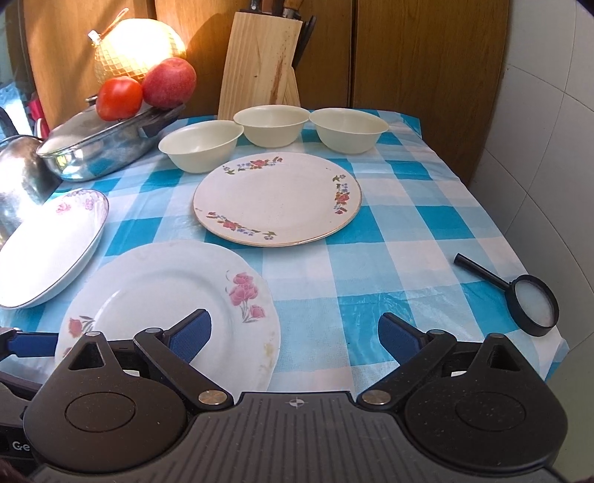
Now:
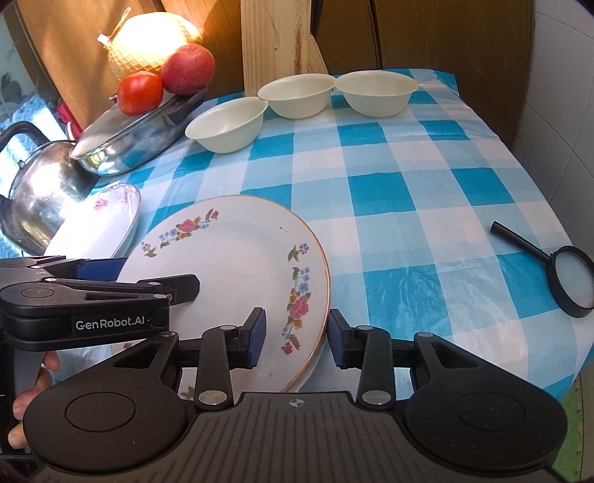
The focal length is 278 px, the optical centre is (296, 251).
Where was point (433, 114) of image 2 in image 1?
[398, 155]
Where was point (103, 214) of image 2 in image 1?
[66, 219]
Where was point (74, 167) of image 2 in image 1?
[38, 166]
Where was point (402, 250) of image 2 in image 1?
[373, 278]
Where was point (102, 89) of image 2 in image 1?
[78, 90]
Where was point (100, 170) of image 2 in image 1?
[65, 173]
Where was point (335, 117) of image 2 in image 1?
[304, 150]
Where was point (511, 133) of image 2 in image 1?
[467, 177]
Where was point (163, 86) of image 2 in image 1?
[142, 96]
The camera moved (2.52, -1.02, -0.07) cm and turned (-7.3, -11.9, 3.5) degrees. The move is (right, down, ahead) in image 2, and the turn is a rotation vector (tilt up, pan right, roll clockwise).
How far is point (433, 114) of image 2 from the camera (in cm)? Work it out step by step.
Match in image 1: (398, 155)
Lens distortion: too large to triangulate
Depth by eye ~ 32.0 cm
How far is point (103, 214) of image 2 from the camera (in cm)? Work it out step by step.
Match in image 1: (66, 219)
Lens distortion: too large to triangulate
Depth by eye ~ 30.9 cm
